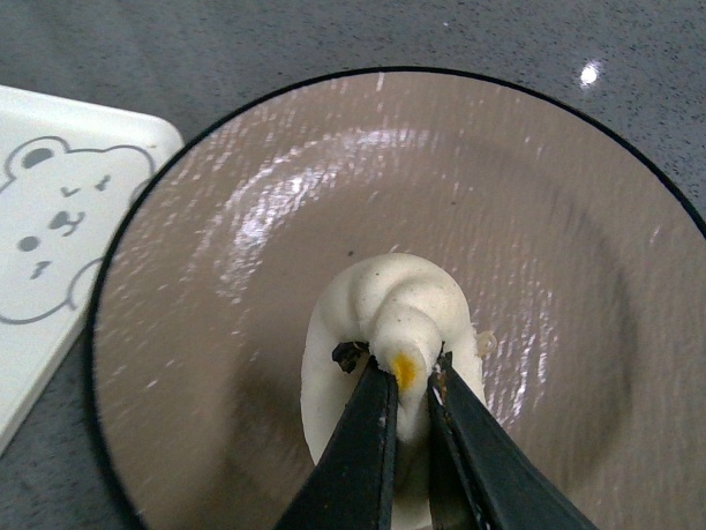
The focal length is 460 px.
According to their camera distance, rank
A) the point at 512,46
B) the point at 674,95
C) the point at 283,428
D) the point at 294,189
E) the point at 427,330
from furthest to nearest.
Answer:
the point at 512,46, the point at 674,95, the point at 294,189, the point at 283,428, the point at 427,330

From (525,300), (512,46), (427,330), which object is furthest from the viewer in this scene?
(512,46)

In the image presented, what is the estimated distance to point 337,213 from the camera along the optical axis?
0.665 feet

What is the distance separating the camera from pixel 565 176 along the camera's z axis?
18.8 cm

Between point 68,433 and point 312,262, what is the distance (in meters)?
0.118

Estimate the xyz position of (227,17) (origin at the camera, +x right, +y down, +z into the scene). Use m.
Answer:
(-0.090, -0.178, 0.332)

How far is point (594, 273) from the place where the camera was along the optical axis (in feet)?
0.568

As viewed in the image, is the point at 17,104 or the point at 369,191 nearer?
the point at 369,191

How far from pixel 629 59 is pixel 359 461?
32.0cm

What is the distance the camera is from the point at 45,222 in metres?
0.240

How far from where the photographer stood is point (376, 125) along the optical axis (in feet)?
0.689

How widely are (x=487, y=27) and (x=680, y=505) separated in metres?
0.293

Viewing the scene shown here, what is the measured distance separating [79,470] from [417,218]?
16.7 cm

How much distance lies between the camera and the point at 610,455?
13.7 cm

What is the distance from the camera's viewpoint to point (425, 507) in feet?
0.278

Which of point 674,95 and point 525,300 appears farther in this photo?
point 674,95

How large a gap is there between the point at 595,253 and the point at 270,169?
0.449 ft

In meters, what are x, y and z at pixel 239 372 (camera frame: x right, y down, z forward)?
(-0.041, 0.039, 0.166)

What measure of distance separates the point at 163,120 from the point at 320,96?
0.342ft

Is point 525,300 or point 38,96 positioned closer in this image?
point 525,300

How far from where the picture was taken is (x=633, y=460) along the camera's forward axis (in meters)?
0.133

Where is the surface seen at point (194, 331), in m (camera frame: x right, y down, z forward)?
(-0.057, 0.024, 0.167)

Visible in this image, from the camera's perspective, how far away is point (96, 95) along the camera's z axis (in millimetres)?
296
